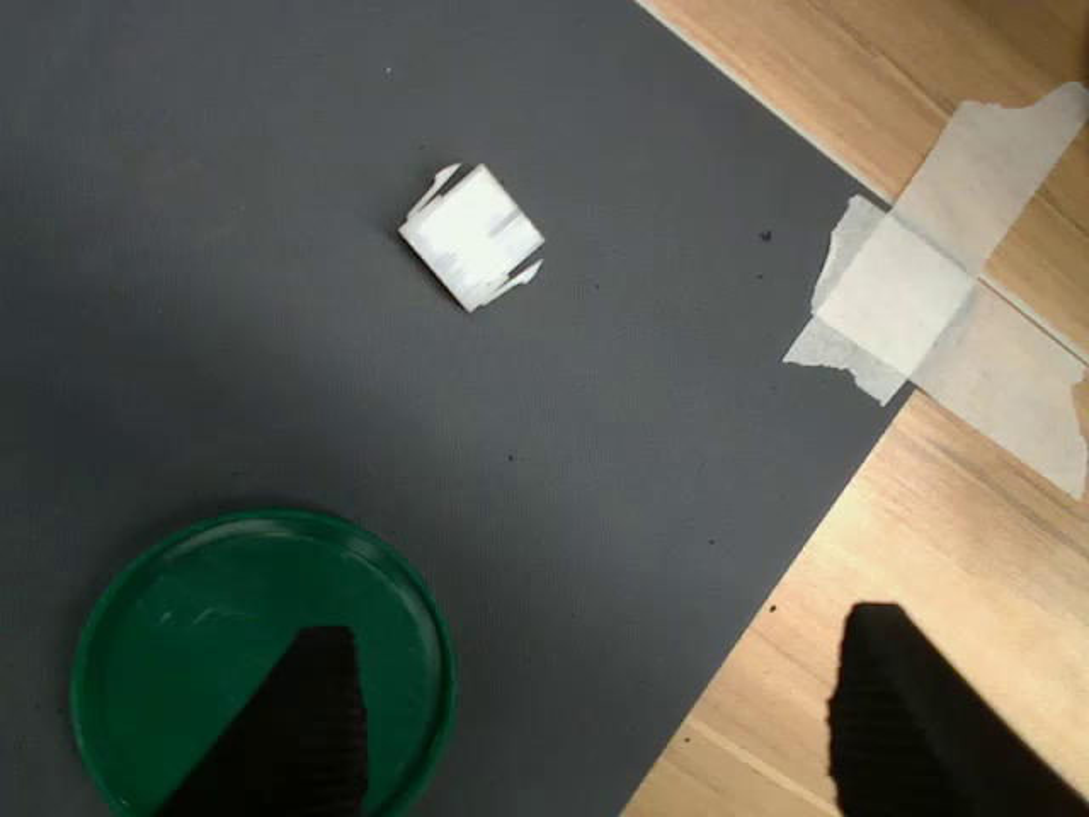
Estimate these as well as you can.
Relative to the camera, the terminal sits at a depth of 9 inches.
The photo places the lid at a depth of 10 inches.
